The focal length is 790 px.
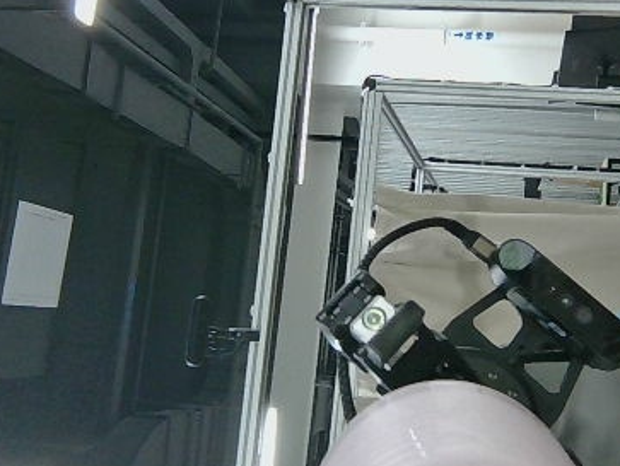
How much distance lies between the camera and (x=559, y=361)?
15.75 inches

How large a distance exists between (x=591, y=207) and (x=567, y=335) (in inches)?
63.12

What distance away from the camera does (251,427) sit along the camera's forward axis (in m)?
1.47

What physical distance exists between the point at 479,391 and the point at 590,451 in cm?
20.2

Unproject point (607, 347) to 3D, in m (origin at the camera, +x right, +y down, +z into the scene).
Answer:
(0.144, 0.056, 0.373)

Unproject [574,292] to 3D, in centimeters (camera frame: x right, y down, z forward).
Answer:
(13.1, 3.0, 38.2)

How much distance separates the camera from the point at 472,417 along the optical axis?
259mm

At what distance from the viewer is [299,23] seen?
1517 millimetres

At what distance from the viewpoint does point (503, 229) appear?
6.323 feet

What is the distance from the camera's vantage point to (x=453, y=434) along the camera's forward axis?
246 millimetres

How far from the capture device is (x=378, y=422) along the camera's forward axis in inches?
10.73

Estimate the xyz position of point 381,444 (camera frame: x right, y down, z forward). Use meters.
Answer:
(0.023, 0.068, 0.255)

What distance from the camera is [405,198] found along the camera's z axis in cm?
202.0

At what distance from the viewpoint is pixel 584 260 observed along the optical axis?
186.5cm
